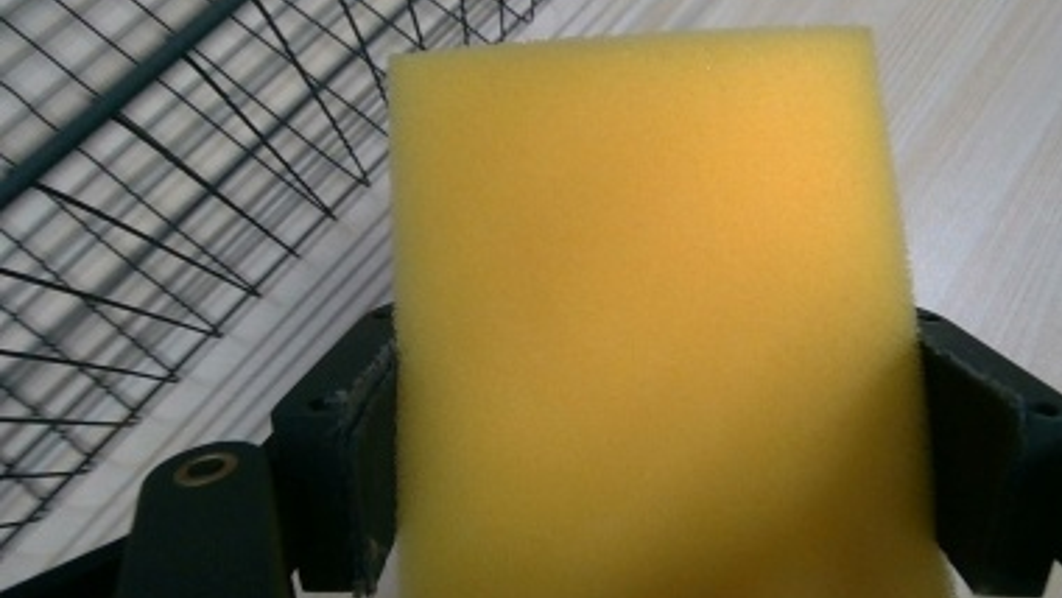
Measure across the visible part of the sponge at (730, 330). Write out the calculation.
Actual size ≈ 6.4 cm
Edge pixels: (398, 336), (915, 327)
Size in pixels = √((915 − 398)² + (336 − 327)²) = 517 px
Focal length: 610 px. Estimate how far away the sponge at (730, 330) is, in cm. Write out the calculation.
Distance from the camera = focal length × actual size / size in pixels = 610 × 6.4 / 517 = 7.6 cm
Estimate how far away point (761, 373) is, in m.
0.070
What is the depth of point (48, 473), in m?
0.140
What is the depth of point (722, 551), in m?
0.069
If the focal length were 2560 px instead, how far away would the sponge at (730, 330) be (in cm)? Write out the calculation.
Distance from the camera = focal length × actual size / size in pixels = 2560 × 6.4 / 517 = 31.7 cm
